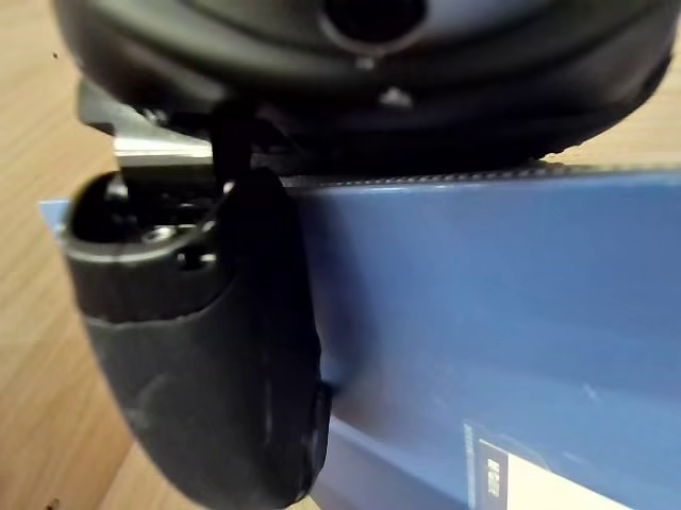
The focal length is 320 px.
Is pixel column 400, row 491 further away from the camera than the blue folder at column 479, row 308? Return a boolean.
True
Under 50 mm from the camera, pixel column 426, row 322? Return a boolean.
False
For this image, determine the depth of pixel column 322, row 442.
Its depth is about 8.7 cm.
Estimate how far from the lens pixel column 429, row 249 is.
Looks like 6.2 cm.
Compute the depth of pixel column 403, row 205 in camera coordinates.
Depth: 6.0 cm.
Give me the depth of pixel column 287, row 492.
Depth: 7.4 cm.
